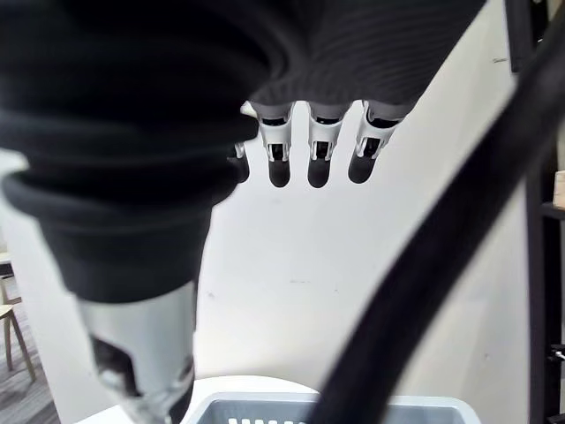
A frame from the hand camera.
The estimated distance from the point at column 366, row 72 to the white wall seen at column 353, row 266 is fifty-two centimetres.
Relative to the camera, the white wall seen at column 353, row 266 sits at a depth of fifty-six centimetres.
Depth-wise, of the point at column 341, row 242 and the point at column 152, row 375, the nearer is the point at column 152, row 375.
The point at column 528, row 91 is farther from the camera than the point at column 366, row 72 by three centimetres.
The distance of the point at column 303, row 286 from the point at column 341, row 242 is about thirteen centimetres.
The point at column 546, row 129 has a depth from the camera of ten centimetres.
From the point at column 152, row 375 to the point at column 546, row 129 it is sixteen centimetres.
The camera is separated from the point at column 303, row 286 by fifty-eight centimetres.
